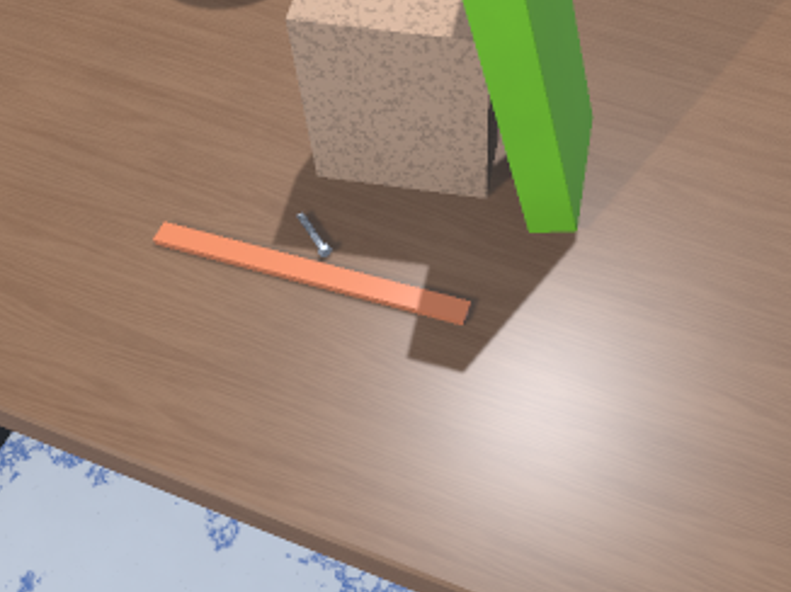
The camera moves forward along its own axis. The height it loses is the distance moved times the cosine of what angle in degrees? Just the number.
35
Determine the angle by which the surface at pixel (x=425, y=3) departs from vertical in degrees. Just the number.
90
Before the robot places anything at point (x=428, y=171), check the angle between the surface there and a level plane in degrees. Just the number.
90
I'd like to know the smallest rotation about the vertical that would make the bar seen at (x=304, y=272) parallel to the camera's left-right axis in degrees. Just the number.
20
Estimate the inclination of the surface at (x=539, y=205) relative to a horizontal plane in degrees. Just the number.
90
